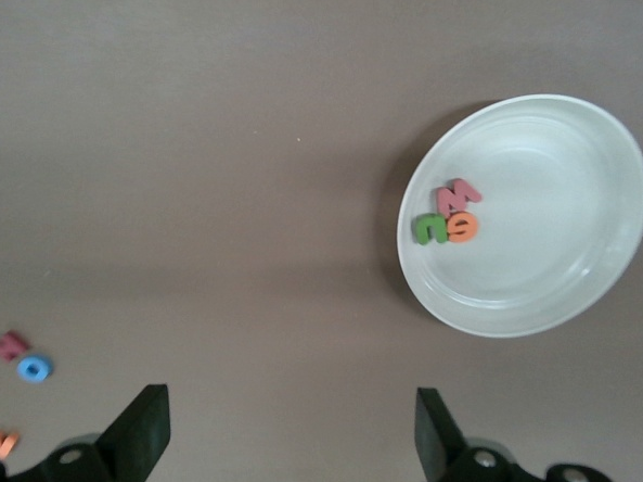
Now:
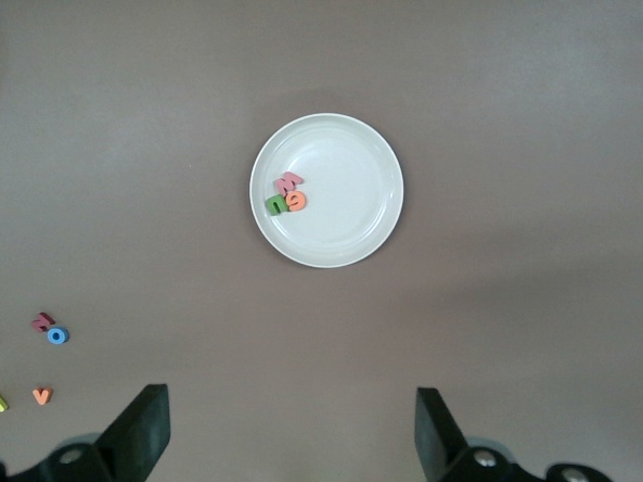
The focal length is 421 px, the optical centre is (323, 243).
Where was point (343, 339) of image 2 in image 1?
[465, 421]
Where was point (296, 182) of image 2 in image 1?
[471, 199]
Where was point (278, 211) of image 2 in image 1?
[429, 238]
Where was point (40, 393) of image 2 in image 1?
[1, 442]
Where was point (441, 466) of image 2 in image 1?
on the gripper
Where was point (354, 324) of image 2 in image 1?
[486, 404]
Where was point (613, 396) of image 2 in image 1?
out of view
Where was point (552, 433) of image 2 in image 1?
out of view
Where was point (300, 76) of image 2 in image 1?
[525, 17]
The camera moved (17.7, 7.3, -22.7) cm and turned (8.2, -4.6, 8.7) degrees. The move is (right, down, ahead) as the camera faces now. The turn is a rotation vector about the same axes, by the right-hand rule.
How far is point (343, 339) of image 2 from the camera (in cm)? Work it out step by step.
In image 1: (465, 421)
Lens distortion: small
Without the rotation = (465, 421) rotated by (-8.2, 4.6, -8.7) degrees = (549, 475)
Shift in x = 549 − 343 = 206 px
Pixels from centre = 549 − 323 = 226 px
Depth = (focal length × move right − pixels from centre × move ahead) ÷ shift = (421 × 17.7 − 226 × (-22.7)) ÷ 206 = (7451.7 − (-5130.2)) ÷ 206 = 12581.9 ÷ 206 = 61.1 cm
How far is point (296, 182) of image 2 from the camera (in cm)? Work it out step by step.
In image 1: (471, 199)
Lens distortion: small
Without the rotation = (471, 199) rotated by (-8.2, 4.6, -8.7) degrees = (505, 234)
Shift in x = 505 − 296 = 209 px
Pixels from centre = 505 − 323 = 182 px
Depth = (focal length × move right − pixels from centre × move ahead) ÷ shift = (421 × 17.7 − 182 × (-22.7)) ÷ 209 = (7451.7 − (-4131.4)) ÷ 209 = 11583.1 ÷ 209 = 55.4 cm
